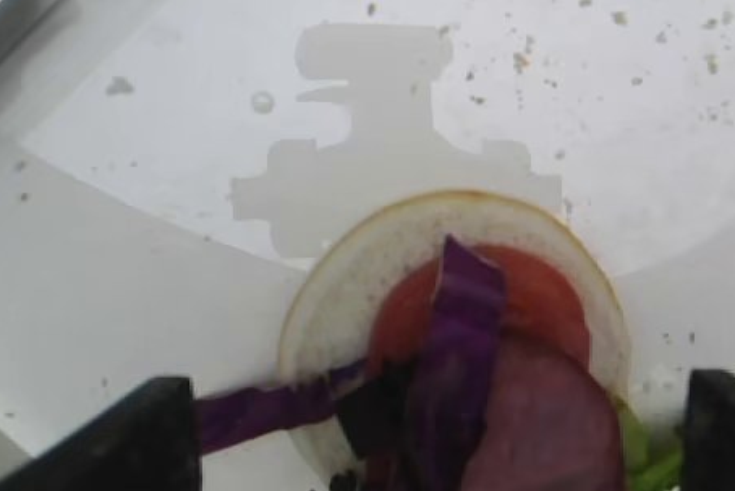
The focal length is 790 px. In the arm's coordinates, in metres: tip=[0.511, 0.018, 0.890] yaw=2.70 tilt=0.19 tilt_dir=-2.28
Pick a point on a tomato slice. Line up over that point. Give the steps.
Tomato slice: at (543, 297)
Going straight down, the gripper lands at: (424, 309)
Gap right in the picture ≈ 0.031 m
Gap up in the picture ≈ 0.000 m
Picture right, in the arm's axes = (cos(yaw), sin(yaw)) = (cos(2.70), sin(2.70)) = (-0.904, 0.427)
Picture up, in the arm's axes = (-sin(yaw), cos(yaw)) = (-0.427, -0.904)
Move = gap right × picture right + gap up × picture up = 0.031 × (-0.904, 0.427) + 0.000 × (-0.427, -0.904) = (-0.028, 0.013) m
New position = tip + move = (0.511, 0.018) + (-0.028, 0.013) = (0.483, 0.031) m
Length of the move = √((-0.028)² + 0.013²) = 0.031 m
Lined up already (within 0.02 m)? 0.031 ≥ 0.02, so no
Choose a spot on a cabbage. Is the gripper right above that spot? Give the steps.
Cabbage: at (420, 436)
Going straight down, the gripper lands at: (424, 309)
Gap right in the picture ≈ -0.001 m
Gap up in the picture ≈ -0.027 m
Picture right, in the arm's axes = (cos(yaw), sin(yaw)) = (cos(2.70), sin(2.70)) = (-0.904, 0.427)
Picture up, in the arm's axes = (-sin(yaw), cos(yaw)) = (-0.427, -0.904)
Move = gap right × picture right + gap up × picture up = -0.001 × (-0.904, 0.427) + (-0.027) × (-0.427, -0.904) = (0.012, 0.024) m
New position = tip + move = (0.511, 0.018) + (0.012, 0.024) = (0.523, 0.042) m
Length of the move = √(0.012² + 0.024²) = 0.027 m
Lined up (within 0.02 m)? 0.027 ≥ 0.02, so no
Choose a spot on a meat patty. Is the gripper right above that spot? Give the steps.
Meat patty: at (541, 454)
Going straight down, the gripper lands at: (424, 309)
Gap right in the picture ≈ 0.028 m
Gap up in the picture ≈ -0.036 m
Picture right, in the arm's axes = (cos(yaw), sin(yaw)) = (cos(2.70), sin(2.70)) = (-0.904, 0.427)
Picture up, in the arm's axes = (-sin(yaw), cos(yaw)) = (-0.427, -0.904)
Move = gap right × picture right + gap up × picture up = 0.028 × (-0.904, 0.427) + (-0.036) × (-0.427, -0.904) = (-0.010, 0.044) m
New position = tip + move = (0.511, 0.018) + (-0.010, 0.044) = (0.501, 0.062) m
Length of the move = √((-0.010)² + 0.044²) = 0.045 m
Lined up (within 0.02 m)? 0.045 ≥ 0.02, so no
